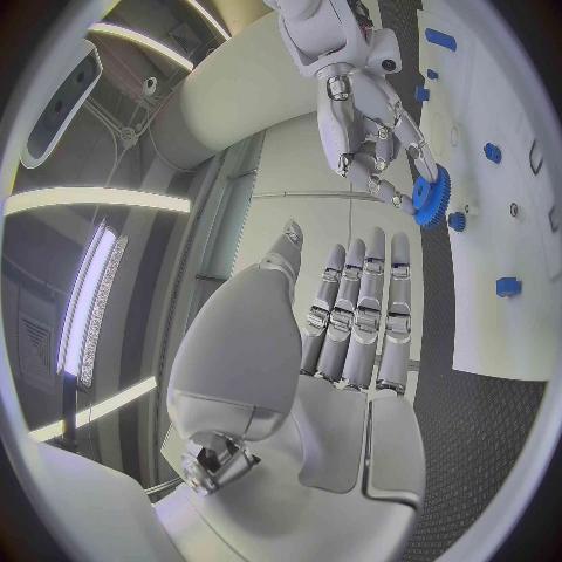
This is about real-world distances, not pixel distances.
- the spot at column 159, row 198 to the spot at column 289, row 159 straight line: 1.3 metres
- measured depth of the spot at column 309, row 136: 1.2 metres
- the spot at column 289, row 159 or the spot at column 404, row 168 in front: the spot at column 404, row 168
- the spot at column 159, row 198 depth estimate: 1.2 metres
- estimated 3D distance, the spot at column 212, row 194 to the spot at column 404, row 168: 2.2 metres
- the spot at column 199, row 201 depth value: 1.8 metres
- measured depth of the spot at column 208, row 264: 1.9 metres
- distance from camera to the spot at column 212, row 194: 1.9 metres
